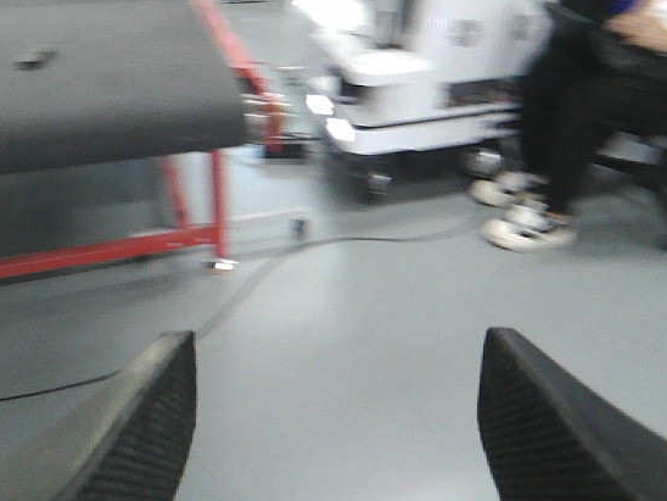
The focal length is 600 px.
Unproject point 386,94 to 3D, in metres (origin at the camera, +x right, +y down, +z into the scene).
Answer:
(0.175, -0.517, 1.980)

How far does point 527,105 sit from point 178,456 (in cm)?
222.6

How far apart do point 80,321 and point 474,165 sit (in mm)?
1511

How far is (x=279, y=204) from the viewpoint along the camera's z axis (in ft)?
7.090

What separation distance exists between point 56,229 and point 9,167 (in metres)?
1.188

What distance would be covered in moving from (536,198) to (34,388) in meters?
1.643

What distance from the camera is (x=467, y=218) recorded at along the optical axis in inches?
84.53

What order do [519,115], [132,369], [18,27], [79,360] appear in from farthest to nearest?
1. [519,115]
2. [79,360]
3. [18,27]
4. [132,369]

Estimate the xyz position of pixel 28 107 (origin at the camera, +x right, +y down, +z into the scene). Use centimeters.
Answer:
(-45.0, -21.1, 89.4)

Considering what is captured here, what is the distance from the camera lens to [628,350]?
5.381ft

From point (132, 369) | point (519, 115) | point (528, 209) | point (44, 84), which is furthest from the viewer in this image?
point (519, 115)

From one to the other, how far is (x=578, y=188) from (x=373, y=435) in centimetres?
113.7

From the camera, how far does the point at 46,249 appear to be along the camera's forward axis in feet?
6.085

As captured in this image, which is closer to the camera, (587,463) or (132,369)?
(587,463)

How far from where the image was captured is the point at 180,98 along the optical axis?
95.1 cm

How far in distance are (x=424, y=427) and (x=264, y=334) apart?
1.549 feet

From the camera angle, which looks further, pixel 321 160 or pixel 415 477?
pixel 321 160

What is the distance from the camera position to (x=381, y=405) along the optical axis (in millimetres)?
1429

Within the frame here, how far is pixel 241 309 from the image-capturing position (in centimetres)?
167.6

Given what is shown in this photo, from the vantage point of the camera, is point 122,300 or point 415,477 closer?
point 415,477

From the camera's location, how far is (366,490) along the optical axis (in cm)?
125.0

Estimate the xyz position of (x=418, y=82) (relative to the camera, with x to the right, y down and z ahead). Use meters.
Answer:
(0.283, -0.564, 2.000)

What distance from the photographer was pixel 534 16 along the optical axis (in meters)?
2.021
